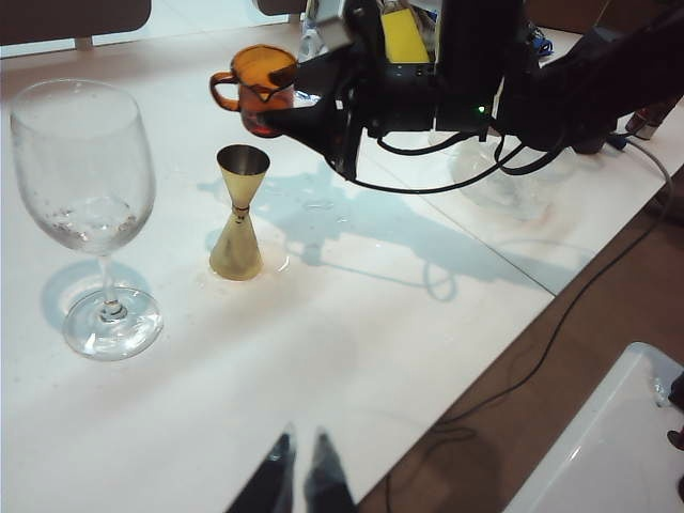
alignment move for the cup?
3.0 inches left, then 0.2 inches up

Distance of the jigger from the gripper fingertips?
14.3 inches

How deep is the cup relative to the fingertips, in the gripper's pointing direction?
14.9 inches

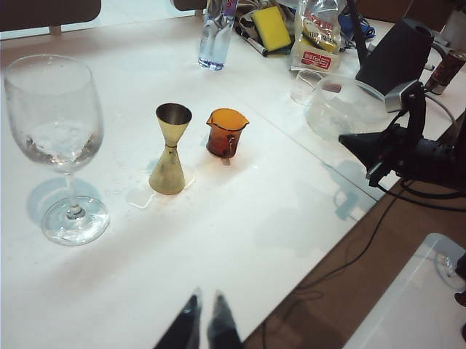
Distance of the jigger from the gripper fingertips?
14.1 inches

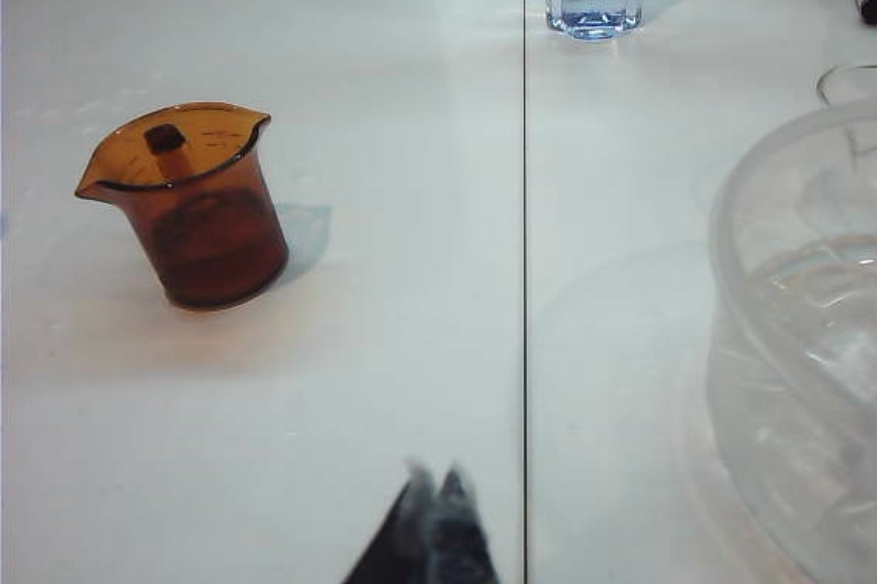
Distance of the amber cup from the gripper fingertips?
7.4 inches

